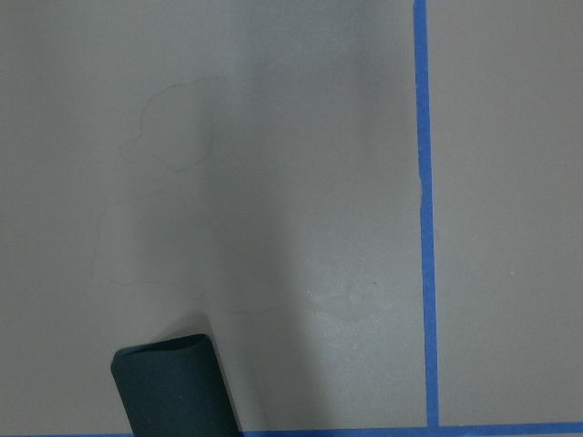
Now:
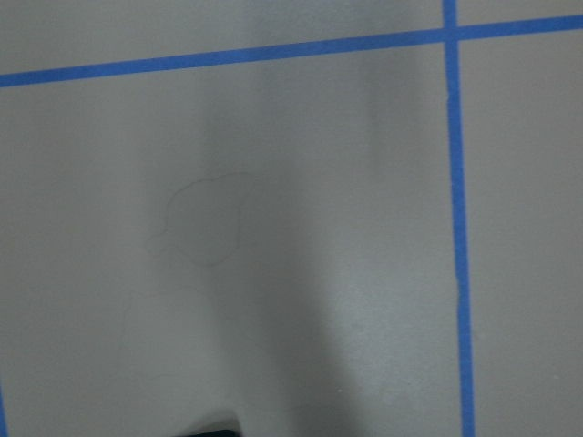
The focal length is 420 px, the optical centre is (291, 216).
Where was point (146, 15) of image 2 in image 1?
out of view
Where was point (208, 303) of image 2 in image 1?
[181, 207]
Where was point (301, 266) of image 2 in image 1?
[272, 168]
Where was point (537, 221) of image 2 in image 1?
[496, 122]
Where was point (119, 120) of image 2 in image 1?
[95, 25]
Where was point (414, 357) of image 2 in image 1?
[379, 256]
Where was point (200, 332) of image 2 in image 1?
[174, 236]
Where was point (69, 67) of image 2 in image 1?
out of view
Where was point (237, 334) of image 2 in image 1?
[209, 237]
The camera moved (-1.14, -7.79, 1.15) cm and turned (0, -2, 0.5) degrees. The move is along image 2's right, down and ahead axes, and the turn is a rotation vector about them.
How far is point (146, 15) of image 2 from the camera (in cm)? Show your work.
In image 1: out of view, so can't triangulate
Depth by eye ~ 32.3 cm
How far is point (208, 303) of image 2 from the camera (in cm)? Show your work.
In image 1: (181, 207)
Lens distortion: small
With the camera's turn undone = (181, 207) rotated by (0, 2, -0.5) degrees = (196, 208)
Disparity in y = 208 - 303 = -95 px
Pixels from centre = 208 - 216 = -8 px
Depth = (focal length * move down - pixels from centre * move ahead) / disparity = (420 * (-7.79) - (-8) * 1.15) / (-95) = (-3271.8 - (-9.2)) / (-95) = -3262.6 / (-95) = 34.3 cm
